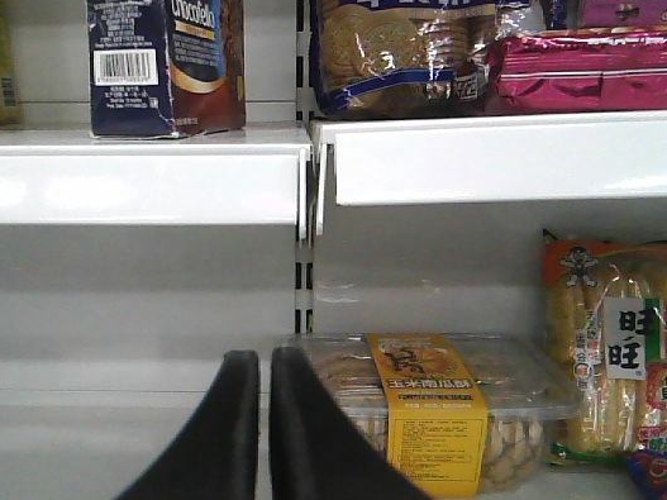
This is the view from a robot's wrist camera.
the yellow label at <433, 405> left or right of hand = right
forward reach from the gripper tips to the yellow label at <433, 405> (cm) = 28.6
